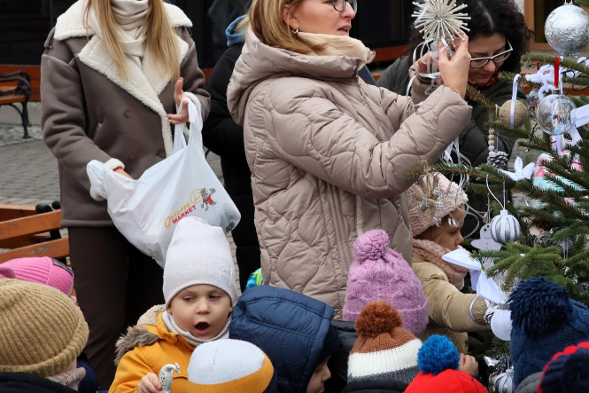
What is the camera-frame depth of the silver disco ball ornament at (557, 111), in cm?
263.5
